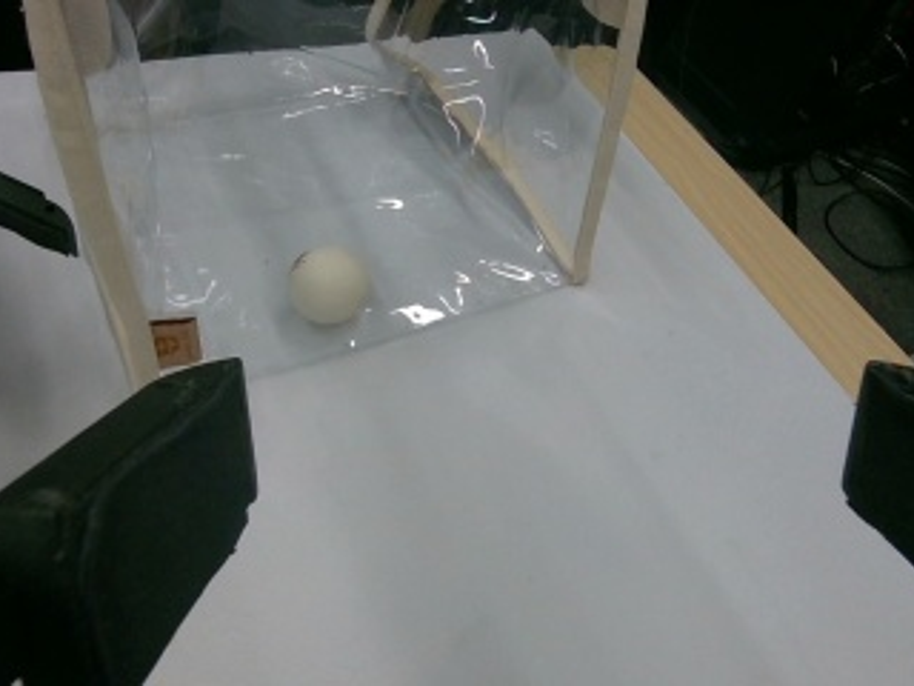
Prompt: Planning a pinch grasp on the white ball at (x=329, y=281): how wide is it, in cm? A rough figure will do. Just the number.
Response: 4

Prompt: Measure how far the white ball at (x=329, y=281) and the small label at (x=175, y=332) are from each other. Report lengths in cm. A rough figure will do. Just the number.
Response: 8

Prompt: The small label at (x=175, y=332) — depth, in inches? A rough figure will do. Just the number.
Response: 10

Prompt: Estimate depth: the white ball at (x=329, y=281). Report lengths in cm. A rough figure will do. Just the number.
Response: 31

